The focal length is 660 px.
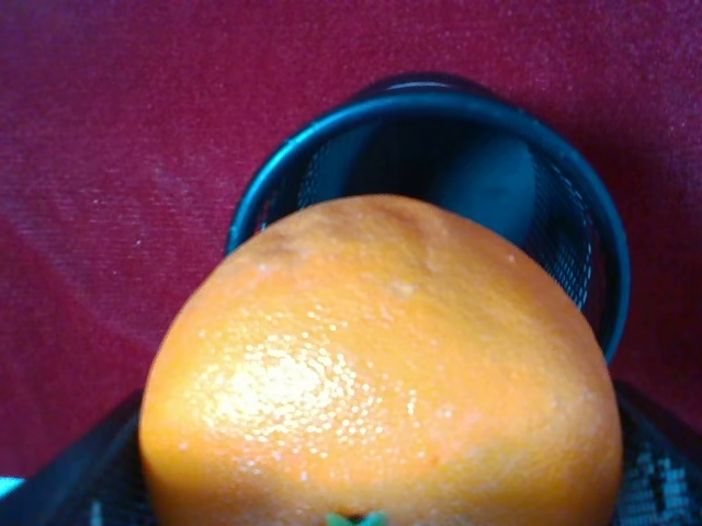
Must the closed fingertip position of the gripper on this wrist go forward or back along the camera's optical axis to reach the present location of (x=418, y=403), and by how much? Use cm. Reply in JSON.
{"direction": "back", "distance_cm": 3.5}

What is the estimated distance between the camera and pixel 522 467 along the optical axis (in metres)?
0.09

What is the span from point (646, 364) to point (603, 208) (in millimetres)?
135

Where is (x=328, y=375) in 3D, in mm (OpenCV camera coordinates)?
(-3, 14, 86)

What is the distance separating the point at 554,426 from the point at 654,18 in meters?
0.18

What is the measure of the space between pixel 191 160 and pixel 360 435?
0.18m

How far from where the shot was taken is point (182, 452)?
91 millimetres

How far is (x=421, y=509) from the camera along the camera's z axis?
0.08 metres

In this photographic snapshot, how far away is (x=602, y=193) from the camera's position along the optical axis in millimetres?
143

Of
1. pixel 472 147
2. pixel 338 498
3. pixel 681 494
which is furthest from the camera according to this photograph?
pixel 472 147

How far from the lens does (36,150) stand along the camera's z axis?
9.89 inches

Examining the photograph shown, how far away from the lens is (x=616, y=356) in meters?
0.26

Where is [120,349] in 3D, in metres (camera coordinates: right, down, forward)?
(-0.095, 0.034, 0.278)

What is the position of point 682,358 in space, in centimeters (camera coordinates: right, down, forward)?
(12.6, 3.5, 25.2)

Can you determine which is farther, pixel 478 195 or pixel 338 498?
pixel 478 195

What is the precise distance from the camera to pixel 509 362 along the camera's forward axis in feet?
0.29

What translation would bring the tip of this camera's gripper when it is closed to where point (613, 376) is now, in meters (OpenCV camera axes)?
(0.098, 0.012, 0.139)

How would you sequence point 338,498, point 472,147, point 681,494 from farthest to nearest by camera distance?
point 472,147 > point 681,494 > point 338,498

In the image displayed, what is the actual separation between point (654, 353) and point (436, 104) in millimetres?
160

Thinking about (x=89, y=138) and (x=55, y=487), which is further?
(x=89, y=138)

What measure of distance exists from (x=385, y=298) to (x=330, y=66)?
159 mm

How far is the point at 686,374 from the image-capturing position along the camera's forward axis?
0.832 feet

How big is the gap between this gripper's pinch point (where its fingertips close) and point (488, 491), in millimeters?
38

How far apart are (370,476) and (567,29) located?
18.3cm

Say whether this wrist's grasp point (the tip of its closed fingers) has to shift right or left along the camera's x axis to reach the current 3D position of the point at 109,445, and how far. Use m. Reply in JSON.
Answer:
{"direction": "left", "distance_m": 0.040}

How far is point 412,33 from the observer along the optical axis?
0.22 metres
